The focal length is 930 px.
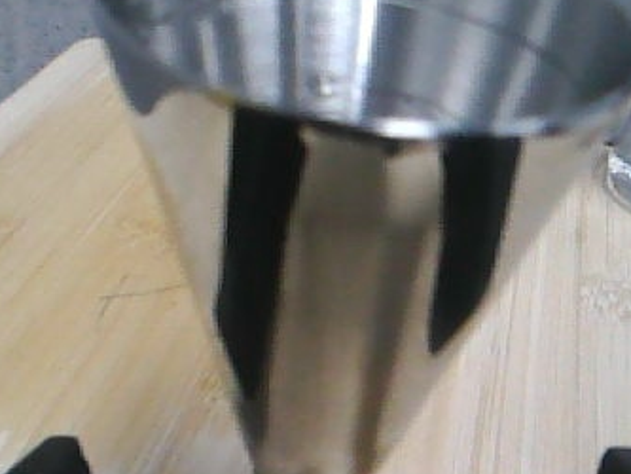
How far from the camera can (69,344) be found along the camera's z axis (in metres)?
0.210

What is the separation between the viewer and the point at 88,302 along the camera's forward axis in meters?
0.221

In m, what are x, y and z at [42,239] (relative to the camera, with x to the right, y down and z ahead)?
(-0.069, 0.001, 0.238)

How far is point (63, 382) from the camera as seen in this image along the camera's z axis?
200mm

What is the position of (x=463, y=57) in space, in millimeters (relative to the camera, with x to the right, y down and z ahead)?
(16, -19, 99)

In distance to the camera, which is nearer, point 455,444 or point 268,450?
point 268,450

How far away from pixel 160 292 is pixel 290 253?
15.8 cm

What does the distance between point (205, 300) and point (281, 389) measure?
0.036 feet

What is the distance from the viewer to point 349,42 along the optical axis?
0.102 meters

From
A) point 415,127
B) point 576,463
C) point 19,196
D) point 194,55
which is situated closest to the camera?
point 415,127

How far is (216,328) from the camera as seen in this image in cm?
8.8

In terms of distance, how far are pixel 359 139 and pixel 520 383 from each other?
162mm

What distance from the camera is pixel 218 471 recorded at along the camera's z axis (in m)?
0.185

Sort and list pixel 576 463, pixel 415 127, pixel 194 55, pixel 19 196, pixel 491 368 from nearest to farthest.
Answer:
pixel 415 127 < pixel 194 55 < pixel 576 463 < pixel 491 368 < pixel 19 196

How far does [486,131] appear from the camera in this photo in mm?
63

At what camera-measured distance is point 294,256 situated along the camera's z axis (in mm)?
73

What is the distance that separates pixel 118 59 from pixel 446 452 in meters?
0.137

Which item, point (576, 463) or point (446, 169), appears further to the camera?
point (576, 463)

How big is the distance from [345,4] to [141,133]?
3.1cm

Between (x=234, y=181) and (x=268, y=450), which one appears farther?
(x=268, y=450)

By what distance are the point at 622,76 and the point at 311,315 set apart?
3.5 cm

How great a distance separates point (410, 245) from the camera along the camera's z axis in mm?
70

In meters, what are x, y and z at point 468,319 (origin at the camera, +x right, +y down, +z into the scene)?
(0.014, 0.007, 0.083)
